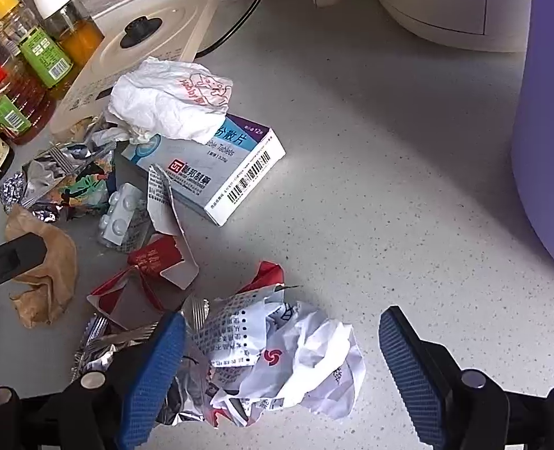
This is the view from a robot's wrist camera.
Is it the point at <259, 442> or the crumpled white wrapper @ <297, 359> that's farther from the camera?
The point at <259, 442>
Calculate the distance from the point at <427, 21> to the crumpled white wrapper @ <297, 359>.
24.6 cm
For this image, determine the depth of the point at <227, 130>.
21.4 cm
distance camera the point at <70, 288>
19.3 cm
